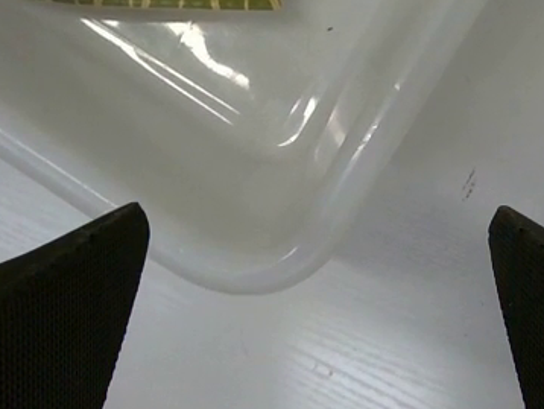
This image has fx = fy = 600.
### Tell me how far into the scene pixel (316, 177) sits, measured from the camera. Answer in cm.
34.3

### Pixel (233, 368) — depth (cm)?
37.2

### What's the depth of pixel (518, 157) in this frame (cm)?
32.7

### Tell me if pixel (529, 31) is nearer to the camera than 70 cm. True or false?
True.

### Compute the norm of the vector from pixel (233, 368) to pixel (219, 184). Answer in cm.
11.1

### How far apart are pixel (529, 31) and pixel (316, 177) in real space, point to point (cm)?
14.6

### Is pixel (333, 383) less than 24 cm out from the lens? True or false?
False.

